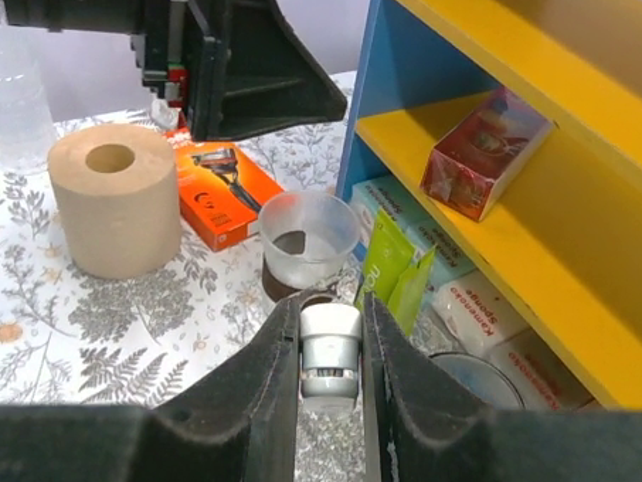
Q: Which one's nearer, point (634, 431) or point (396, 312)? Answer in JSON.
A: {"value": "point (634, 431)"}
Q: Where along the depth axis is point (158, 167), counting from the camera, in centimetres? Round it. Answer in JSON.
A: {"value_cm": 49}
Q: Is point (268, 196) more remote from the camera than point (542, 435)? Answer in JSON.
A: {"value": true}
Q: Point (396, 193) — depth, in centimetres? Round it. Answer in JSON.
A: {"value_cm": 56}
Q: Tell me the distance from the camera to point (92, 247). (in centimetres) Round it. Answer in JSON.
A: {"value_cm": 50}
